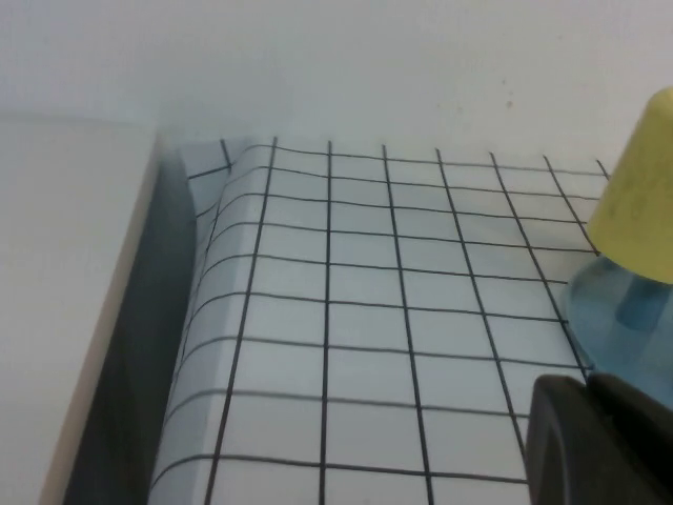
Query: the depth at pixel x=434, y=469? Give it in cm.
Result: 30.5 cm or so.
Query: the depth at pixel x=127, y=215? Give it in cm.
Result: 46.5 cm or so.
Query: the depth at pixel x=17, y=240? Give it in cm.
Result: 42.6 cm or so.
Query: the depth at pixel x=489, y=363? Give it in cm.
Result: 36.7 cm or so.
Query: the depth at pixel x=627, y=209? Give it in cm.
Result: 34.6 cm or so.
